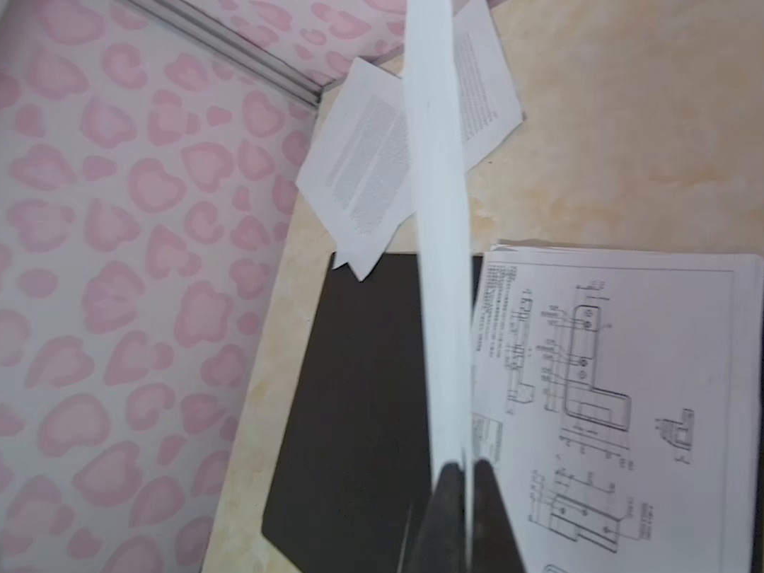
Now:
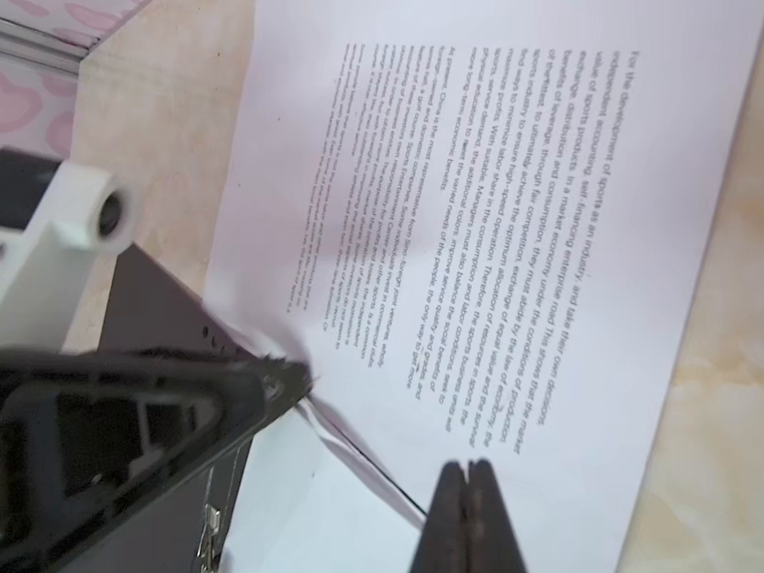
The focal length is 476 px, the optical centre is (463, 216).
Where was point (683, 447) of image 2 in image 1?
out of view
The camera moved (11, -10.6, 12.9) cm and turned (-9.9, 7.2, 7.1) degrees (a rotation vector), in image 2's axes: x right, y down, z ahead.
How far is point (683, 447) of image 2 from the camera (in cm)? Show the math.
Match in image 1: out of view, so can't triangulate
Depth ≈ 14.2 cm
